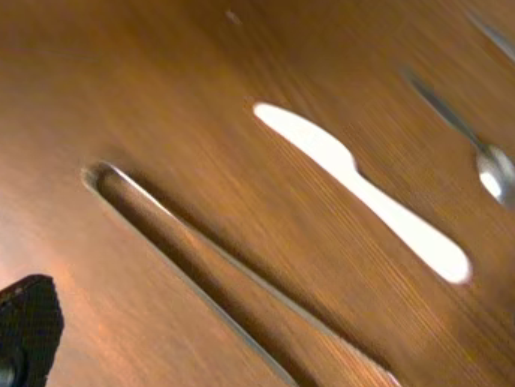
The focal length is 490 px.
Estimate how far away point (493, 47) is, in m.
0.39
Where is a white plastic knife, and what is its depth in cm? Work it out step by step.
Pixel: (434, 248)
Edges: (269, 104), (469, 278)
Size in pixels = sqrt((469 - 269)^2 + (278 - 104)^2) = 265 px
Actual size ≈ 17.9 cm
Distance from the camera = focal length * actual size / size in pixels = 490 * 17.9 / 265 = 33.1 cm
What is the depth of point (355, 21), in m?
0.40
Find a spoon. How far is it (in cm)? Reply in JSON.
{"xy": [497, 173], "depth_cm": 33.9}
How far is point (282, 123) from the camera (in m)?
0.35
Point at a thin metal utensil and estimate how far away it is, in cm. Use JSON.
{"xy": [102, 168], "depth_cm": 33.3}
